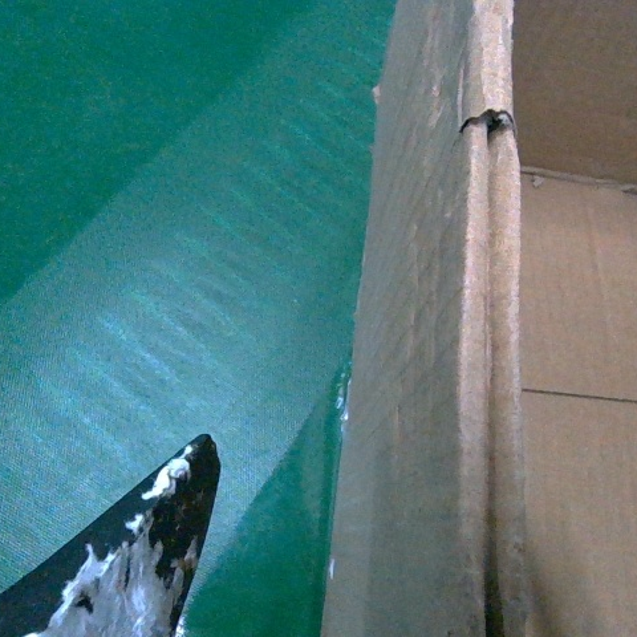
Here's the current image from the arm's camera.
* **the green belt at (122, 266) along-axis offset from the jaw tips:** 177mm
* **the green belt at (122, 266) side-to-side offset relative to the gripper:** 148mm to the left
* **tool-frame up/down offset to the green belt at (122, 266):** 39mm down
